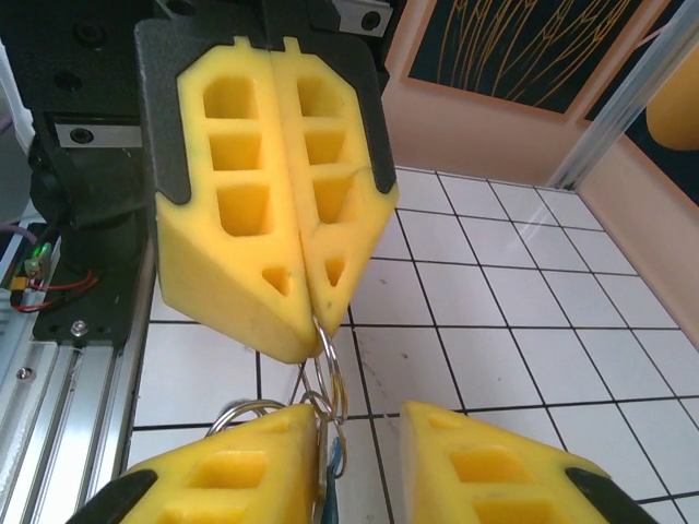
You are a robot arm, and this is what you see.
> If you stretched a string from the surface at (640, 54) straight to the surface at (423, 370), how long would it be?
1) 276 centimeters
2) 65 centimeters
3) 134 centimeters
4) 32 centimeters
2) 65 centimeters
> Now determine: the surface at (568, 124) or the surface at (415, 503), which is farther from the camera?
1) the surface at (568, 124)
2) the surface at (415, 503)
1) the surface at (568, 124)
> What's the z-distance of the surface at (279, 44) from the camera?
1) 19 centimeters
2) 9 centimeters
2) 9 centimeters
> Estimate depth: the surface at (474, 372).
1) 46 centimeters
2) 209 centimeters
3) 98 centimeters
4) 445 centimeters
1) 46 centimeters
